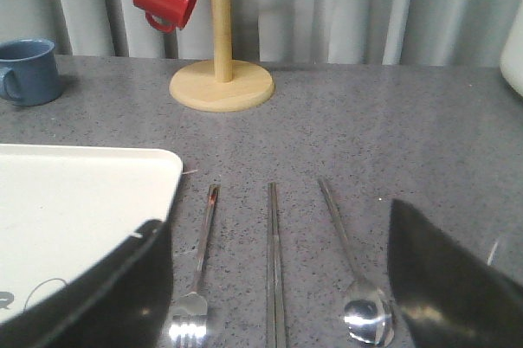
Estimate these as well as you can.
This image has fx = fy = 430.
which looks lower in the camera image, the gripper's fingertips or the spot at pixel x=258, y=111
the gripper's fingertips
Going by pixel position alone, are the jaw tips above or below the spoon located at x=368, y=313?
above
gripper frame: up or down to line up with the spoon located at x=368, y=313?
down
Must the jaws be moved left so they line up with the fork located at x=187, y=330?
yes
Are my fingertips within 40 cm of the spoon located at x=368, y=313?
yes
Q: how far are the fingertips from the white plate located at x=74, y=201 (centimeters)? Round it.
35
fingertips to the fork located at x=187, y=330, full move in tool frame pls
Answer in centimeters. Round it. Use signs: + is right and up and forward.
[-6, -16, 13]
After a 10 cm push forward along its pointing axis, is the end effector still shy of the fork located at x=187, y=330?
yes
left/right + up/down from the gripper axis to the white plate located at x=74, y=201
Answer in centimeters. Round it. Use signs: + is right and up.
[-19, -13]
